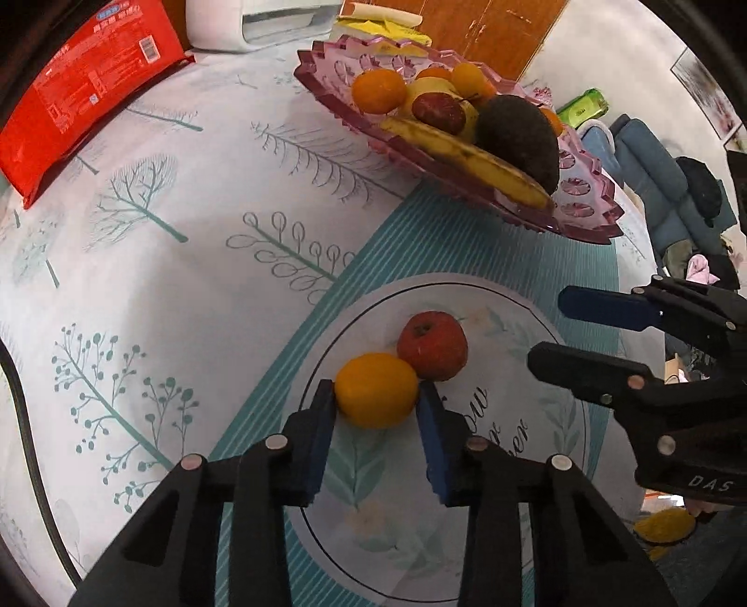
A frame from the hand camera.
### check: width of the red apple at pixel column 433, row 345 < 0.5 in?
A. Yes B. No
B

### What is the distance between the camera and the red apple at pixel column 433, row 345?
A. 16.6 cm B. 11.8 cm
B

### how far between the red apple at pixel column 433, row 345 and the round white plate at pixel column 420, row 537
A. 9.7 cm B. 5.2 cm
A

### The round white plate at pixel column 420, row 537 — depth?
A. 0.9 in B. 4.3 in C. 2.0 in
B

